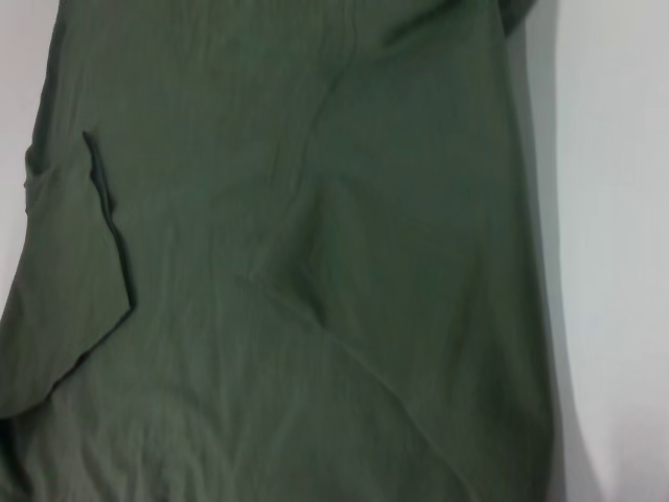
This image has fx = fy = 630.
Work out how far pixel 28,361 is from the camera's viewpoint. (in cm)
~50.4 centimeters

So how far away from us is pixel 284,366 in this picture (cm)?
~31.0 centimeters

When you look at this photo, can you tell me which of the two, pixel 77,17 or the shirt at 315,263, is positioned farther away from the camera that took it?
pixel 77,17

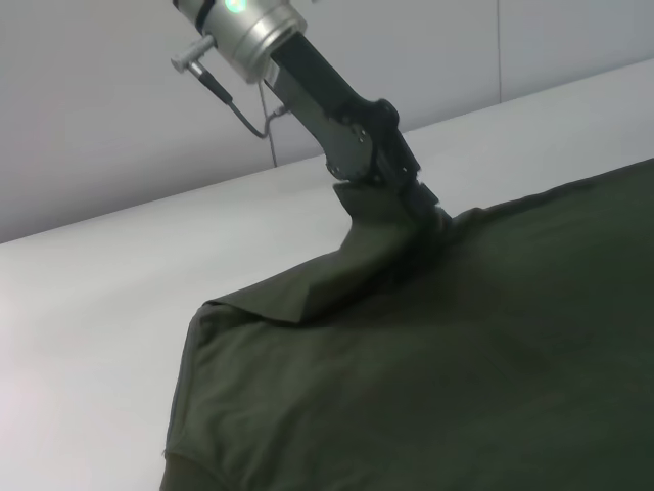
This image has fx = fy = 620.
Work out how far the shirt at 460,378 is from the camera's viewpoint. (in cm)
~38.3 centimeters

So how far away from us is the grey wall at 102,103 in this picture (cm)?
~79.9 centimeters

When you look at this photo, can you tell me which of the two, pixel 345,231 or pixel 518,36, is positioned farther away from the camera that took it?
pixel 518,36

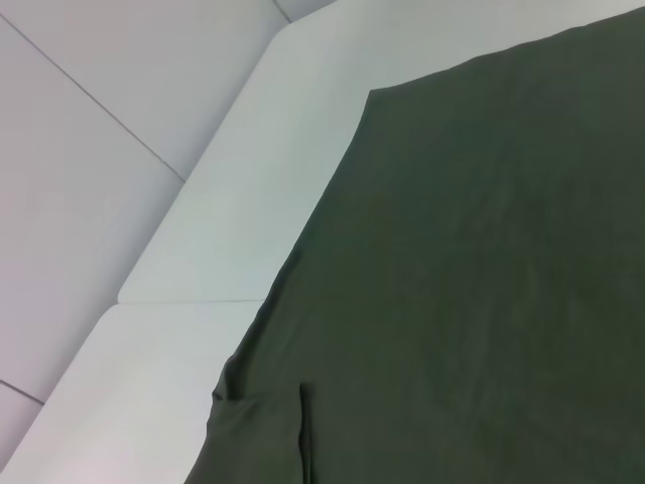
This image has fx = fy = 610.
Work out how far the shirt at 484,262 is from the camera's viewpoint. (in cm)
~45.9 centimeters

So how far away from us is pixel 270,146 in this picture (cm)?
~84.4 centimeters

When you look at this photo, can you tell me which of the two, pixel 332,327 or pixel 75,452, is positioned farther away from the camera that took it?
pixel 75,452

